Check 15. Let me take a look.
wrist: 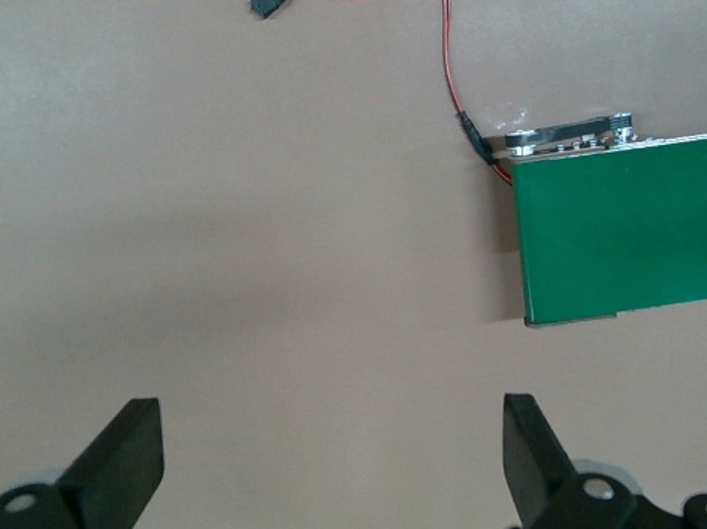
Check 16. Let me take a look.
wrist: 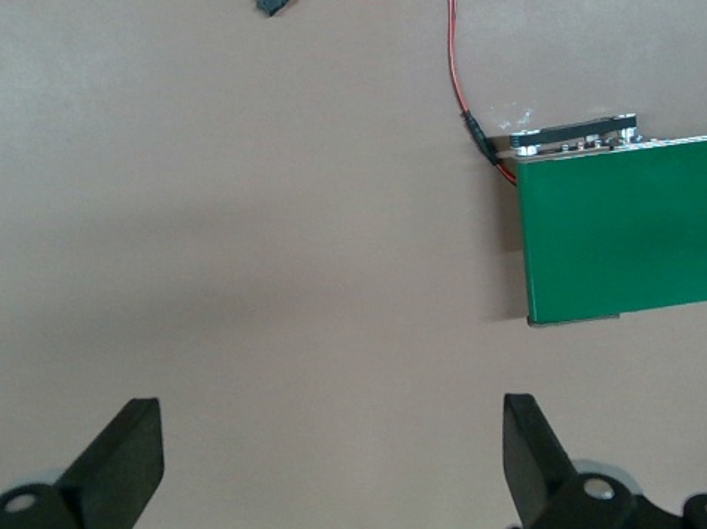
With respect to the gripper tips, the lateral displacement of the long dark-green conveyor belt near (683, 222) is 11.2 inches to the right.
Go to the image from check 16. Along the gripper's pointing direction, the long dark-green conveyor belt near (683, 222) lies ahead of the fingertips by 13.7 inches.
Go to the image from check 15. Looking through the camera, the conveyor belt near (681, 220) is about 20.0 inches away.
